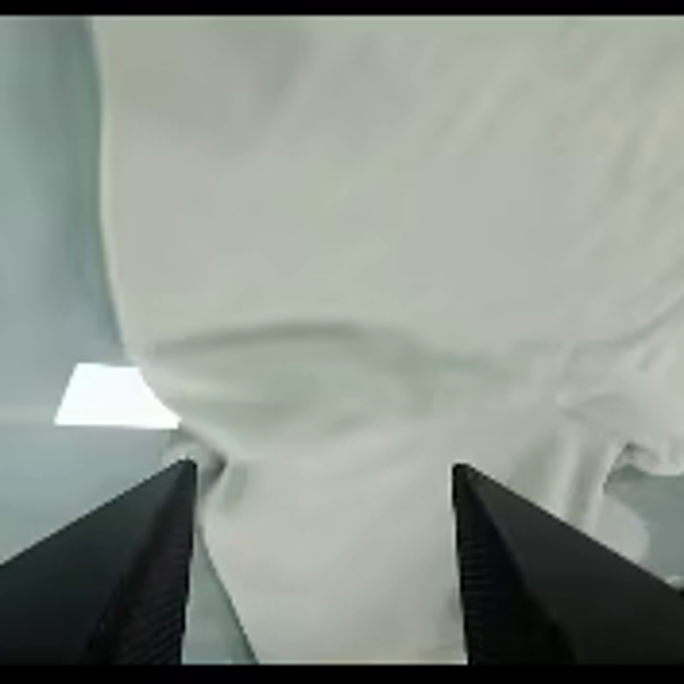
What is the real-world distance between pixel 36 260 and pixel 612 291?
21.3 cm

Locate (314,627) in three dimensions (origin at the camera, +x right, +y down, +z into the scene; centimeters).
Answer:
(-1.0, 11.1, 35.8)

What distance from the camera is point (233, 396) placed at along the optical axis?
273 mm

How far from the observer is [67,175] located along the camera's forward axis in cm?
21.3

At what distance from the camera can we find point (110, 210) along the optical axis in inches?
8.77

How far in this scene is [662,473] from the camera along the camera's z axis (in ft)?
1.456

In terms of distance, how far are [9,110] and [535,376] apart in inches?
8.47

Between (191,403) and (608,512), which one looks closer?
(191,403)

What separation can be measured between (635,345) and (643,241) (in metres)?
0.051

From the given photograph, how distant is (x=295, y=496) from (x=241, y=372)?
6.0 centimetres

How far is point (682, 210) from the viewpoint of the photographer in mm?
342

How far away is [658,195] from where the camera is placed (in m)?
0.330

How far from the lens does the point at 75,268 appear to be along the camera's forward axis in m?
0.225

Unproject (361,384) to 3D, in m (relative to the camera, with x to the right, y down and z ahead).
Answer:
(0.006, 0.014, 0.298)

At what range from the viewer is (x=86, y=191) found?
0.713 feet

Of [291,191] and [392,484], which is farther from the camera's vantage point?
[392,484]

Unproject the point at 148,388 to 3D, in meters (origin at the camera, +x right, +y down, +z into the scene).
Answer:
(-0.053, 0.013, 0.254)

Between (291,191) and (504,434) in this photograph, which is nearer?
(291,191)

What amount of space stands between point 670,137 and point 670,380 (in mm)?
124

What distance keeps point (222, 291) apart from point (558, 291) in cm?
13.3

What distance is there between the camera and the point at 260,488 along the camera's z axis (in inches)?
11.69
